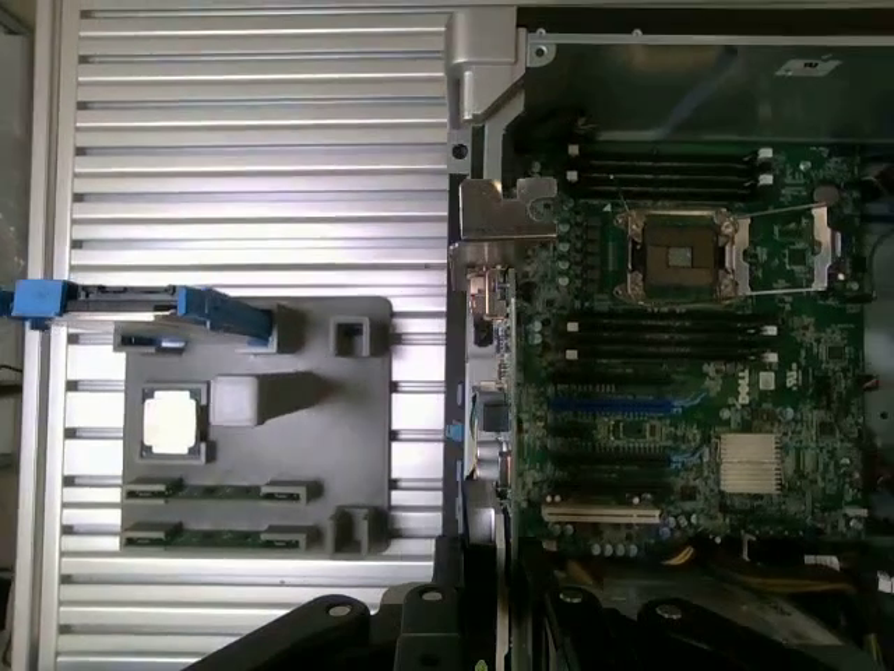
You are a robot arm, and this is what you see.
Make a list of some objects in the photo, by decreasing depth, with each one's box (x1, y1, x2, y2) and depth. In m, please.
1. gray plastic tray: [123, 298, 391, 554]; 0.439 m
2. green motherboard: [511, 143, 867, 556]; 0.424 m
3. white cube: [210, 375, 263, 426]; 0.303 m

